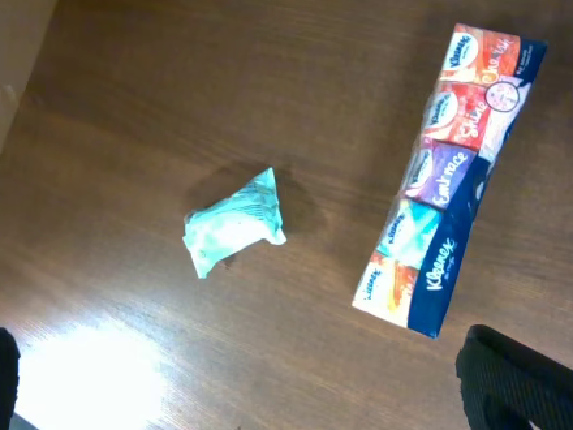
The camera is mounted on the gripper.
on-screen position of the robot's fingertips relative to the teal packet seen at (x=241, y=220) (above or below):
below
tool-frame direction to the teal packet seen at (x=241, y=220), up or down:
down
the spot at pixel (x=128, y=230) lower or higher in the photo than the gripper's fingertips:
higher
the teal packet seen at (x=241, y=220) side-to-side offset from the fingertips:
1.3 cm to the left
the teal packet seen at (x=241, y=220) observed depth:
42.6 cm
